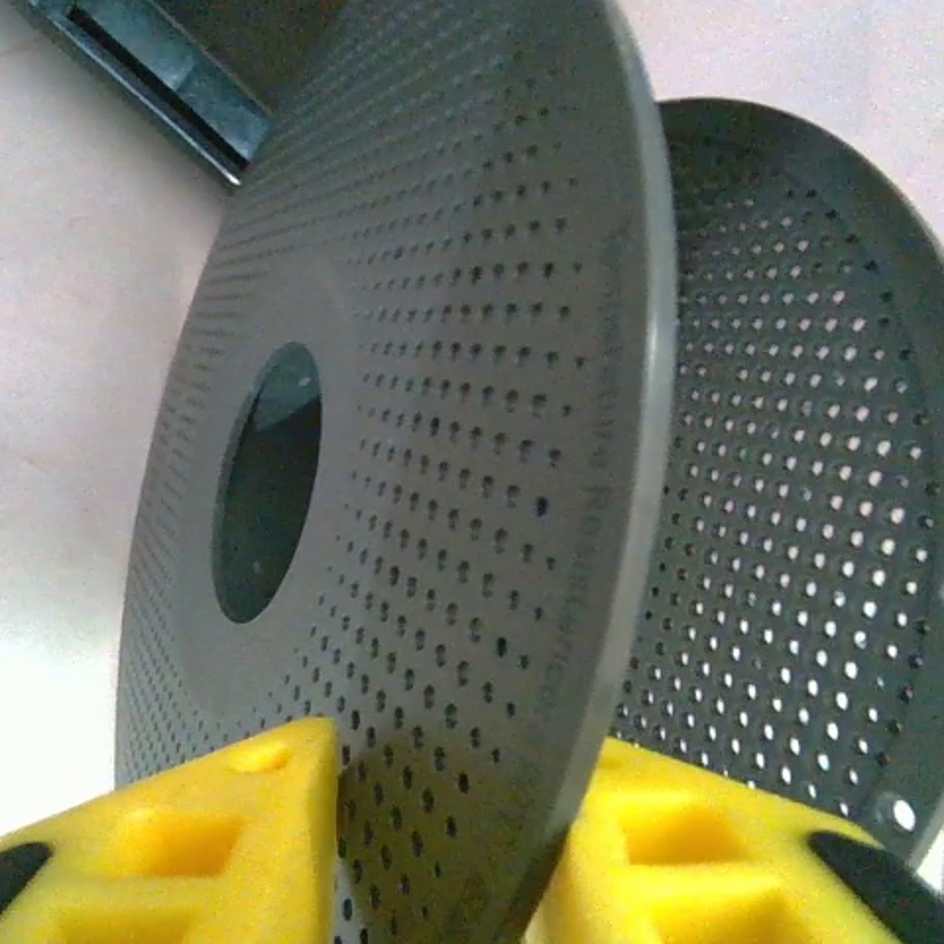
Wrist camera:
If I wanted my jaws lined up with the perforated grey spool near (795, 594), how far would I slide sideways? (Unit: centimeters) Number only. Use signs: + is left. -7.1
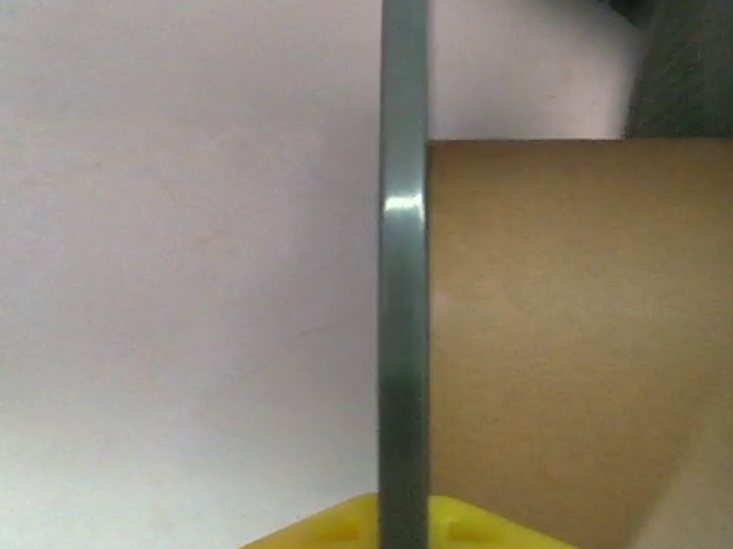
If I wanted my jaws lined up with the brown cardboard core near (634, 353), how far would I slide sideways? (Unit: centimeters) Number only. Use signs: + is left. -3.7
